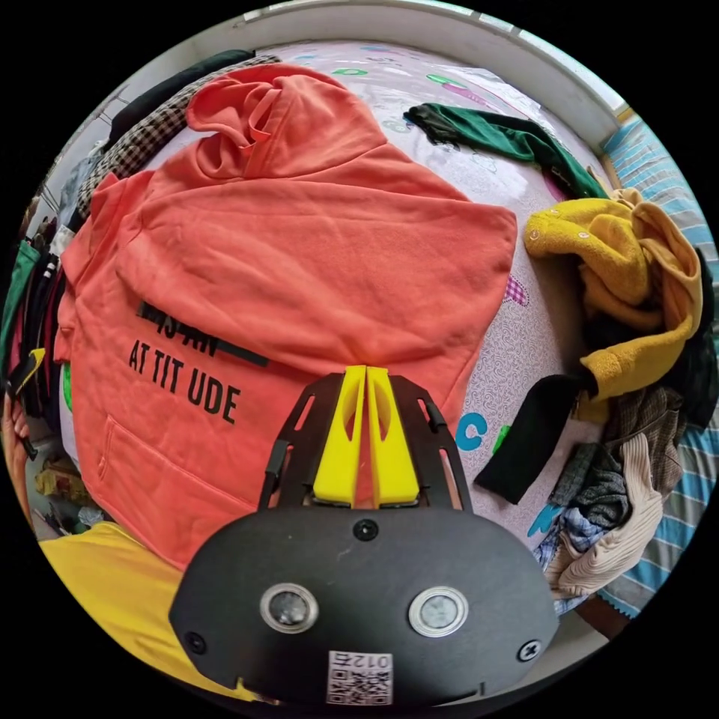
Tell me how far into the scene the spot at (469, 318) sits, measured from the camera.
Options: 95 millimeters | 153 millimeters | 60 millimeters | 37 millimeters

153 millimeters

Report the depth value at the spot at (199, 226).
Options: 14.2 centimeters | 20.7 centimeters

14.2 centimeters

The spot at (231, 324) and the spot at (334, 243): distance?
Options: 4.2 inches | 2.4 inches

4.2 inches

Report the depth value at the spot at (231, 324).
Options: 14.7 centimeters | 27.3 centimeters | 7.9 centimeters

14.7 centimeters

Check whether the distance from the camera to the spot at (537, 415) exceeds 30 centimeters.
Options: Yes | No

No

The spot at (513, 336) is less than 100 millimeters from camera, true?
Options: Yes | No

No

